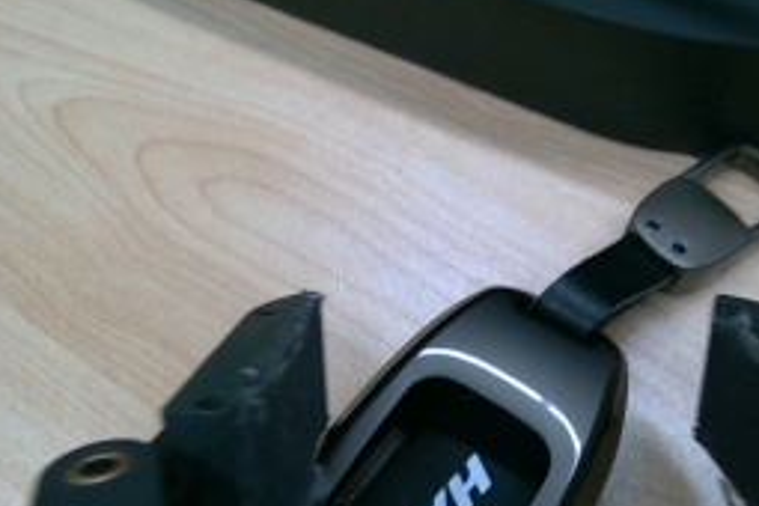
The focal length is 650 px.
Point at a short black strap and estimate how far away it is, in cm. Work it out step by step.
Location: (686, 236)
Edge pixels: (637, 207), (697, 285)
Size in pixels = sqrt((697 - 637)**2 + (285 - 207)**2) = 98 px
Real size ~ 1.9 cm
Depth = focal length * real size / size in pixels = 650 * 1.9 / 98 = 12.6 cm
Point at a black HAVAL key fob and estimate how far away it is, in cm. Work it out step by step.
Location: (468, 450)
Edge pixels: (399, 356), (600, 488)
Size in pixels = sqrt((600 - 399)**2 + (488 - 356)**2) = 240 px
Real size ~ 3.6 cm
Depth = focal length * real size / size in pixels = 650 * 3.6 / 240 = 9.8 cm
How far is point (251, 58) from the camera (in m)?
0.168
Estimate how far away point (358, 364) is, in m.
0.124
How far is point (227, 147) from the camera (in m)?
0.153
